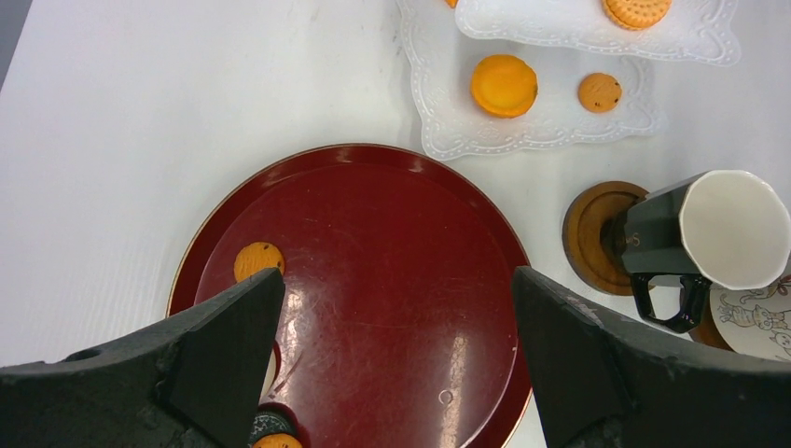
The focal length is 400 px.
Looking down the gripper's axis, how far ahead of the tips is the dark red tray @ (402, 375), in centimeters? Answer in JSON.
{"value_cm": 3.8}
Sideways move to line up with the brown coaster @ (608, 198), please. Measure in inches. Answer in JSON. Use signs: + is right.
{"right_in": 7.9}
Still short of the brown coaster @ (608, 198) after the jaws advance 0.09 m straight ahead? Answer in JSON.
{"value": true}
